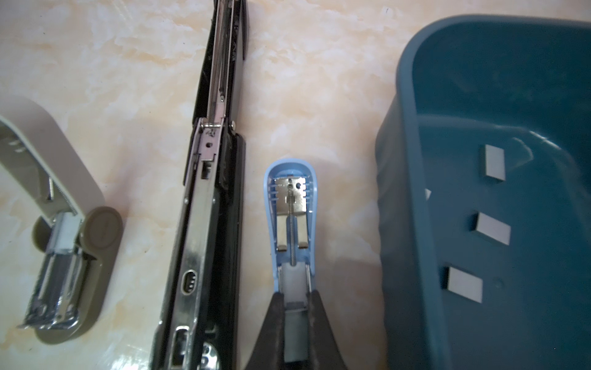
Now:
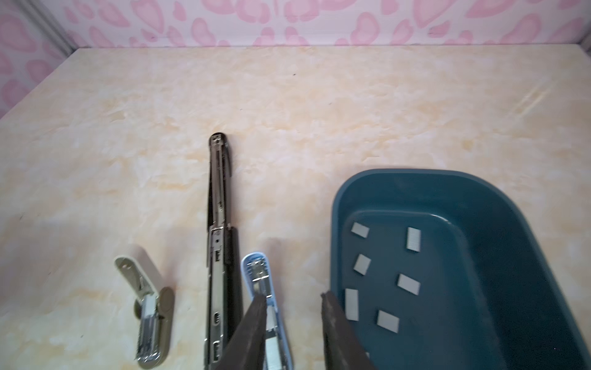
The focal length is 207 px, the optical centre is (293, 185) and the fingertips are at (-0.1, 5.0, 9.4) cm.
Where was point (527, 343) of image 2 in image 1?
out of view
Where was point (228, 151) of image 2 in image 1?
[245, 23]
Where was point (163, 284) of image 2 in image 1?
[100, 201]
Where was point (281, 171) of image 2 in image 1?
[327, 69]
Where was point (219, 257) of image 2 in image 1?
[209, 173]
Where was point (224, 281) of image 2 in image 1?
[212, 218]
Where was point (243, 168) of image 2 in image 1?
[266, 54]
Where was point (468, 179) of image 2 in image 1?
out of view
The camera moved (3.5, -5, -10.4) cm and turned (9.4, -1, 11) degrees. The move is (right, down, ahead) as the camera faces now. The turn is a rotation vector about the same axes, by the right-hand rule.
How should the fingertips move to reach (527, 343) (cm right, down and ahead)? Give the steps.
In image 1: out of view, so can't triangulate
Estimated depth: about 17.1 cm
Right of the camera: about 19.4 cm
Down from the camera: about 12.2 cm
From the fingertips = (right, down, depth) - fingertips = (19.4, 12.2, 17.1) - (-0.1, 5.0, 9.4) = (19.5, 7.2, 7.7) cm
Would closing now pinch that exact spot? no
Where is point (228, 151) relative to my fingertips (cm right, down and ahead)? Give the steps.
In image 1: (245, 23)
Lens distortion: small
With the camera's turn undone = (245, 23) rotated by (-9.4, 1, -11) degrees = (229, 82)
Parallax in y = 82 - 151 = -69 px
Pixels from centre = 82 - 185 = -103 px
Depth = (focal length * move down - pixels from centre * move ahead) / parallax = (207 * (-5) - (-103) * (-10.4)) / (-69) = (-1035 - 1071.2) / (-69) = -2106.2 / (-69) = 30.5 cm
Right of the camera: about -9.6 cm
Down from the camera: about -4.6 cm
From the fingertips = (right, down, depth) - fingertips = (-9.6, -4.6, 30.5) - (-0.1, 5.0, 9.4) = (-9.5, -9.6, 21.1) cm
Would closing now pinch that exact spot? no
